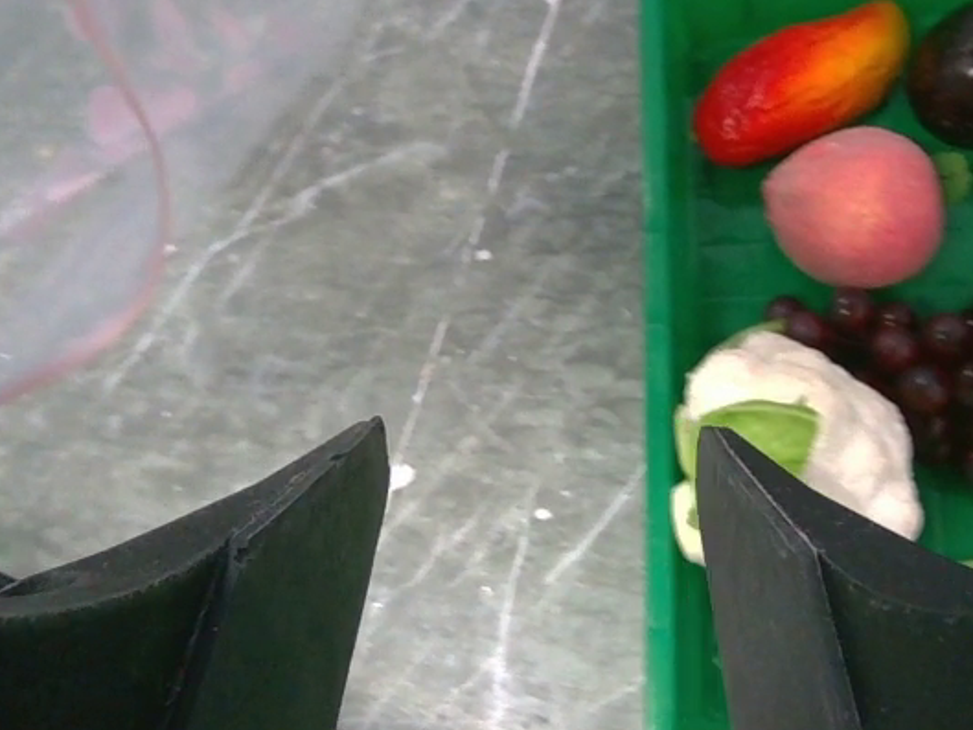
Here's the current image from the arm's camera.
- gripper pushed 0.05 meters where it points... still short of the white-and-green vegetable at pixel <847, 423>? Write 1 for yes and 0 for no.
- 1
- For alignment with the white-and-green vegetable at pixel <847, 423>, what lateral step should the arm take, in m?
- 0.10 meters to the right
